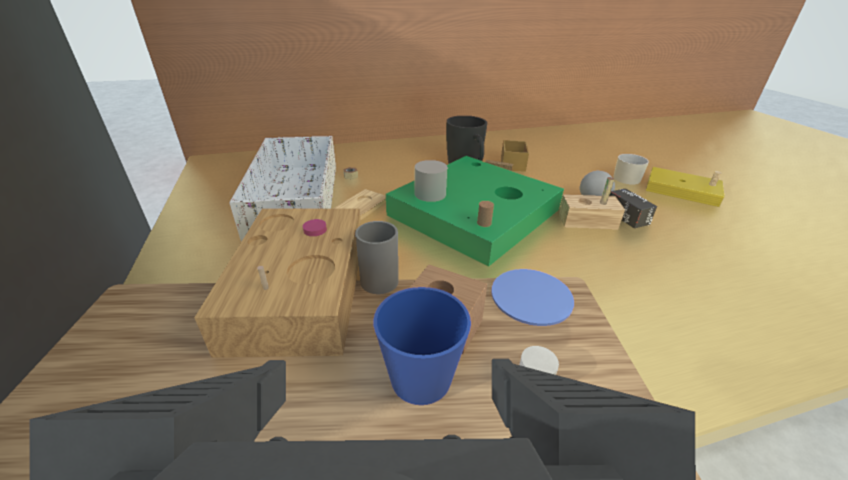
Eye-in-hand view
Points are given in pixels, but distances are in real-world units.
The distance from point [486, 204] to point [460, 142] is 28 cm.
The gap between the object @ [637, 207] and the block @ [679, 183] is 10 cm.
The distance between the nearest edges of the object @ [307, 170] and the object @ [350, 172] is 2 cm.
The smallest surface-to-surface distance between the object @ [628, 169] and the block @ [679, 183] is 1 cm.
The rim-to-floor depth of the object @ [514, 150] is 4 cm.
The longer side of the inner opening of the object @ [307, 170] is 25 cm.
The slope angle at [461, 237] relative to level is 90°.
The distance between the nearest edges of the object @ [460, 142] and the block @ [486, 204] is 1 cm.
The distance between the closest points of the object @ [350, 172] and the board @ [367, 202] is 6 cm.
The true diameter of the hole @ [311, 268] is 5 cm.
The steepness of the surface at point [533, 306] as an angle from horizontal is 0°.
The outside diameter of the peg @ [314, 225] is 3 cm.
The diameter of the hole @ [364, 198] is 3 cm.
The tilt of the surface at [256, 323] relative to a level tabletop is 90°.
